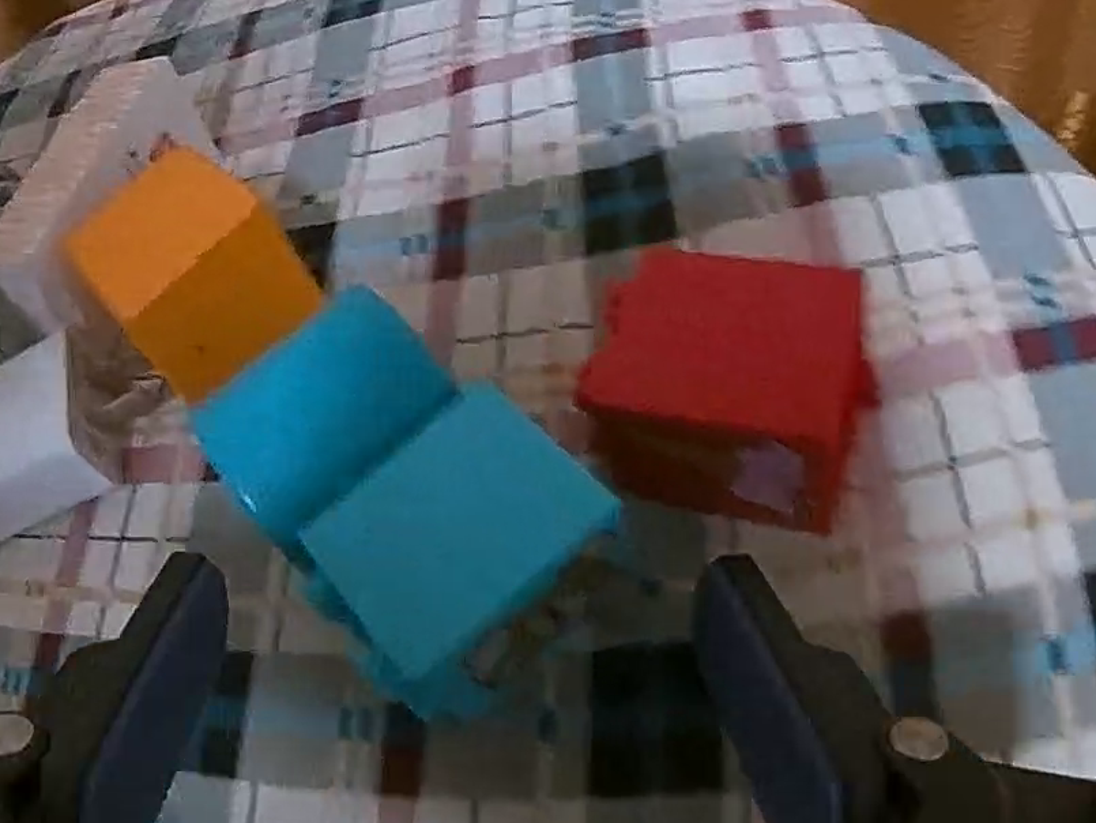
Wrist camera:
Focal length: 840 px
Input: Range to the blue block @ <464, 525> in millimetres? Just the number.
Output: 116
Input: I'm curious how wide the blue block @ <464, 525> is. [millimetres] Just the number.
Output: 38
